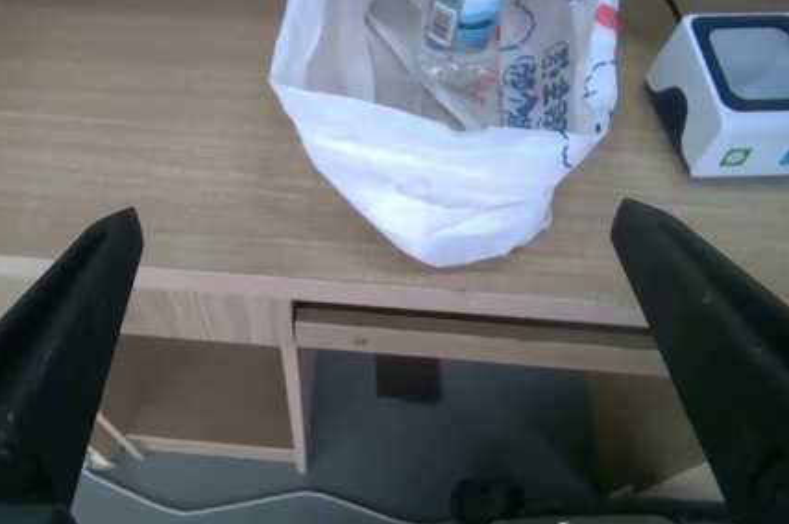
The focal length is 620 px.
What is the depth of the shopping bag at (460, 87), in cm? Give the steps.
Real span ≈ 22.2 cm
Opposite edges: (272, 87), (618, 87)
Span in pixels = 618 − 272 = 346 px
Depth = focal length × real span / span in pixels = 620 × 22.2 / 346 = 39.8 cm
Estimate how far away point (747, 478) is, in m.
0.088
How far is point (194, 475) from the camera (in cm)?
99.3
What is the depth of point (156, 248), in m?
0.407
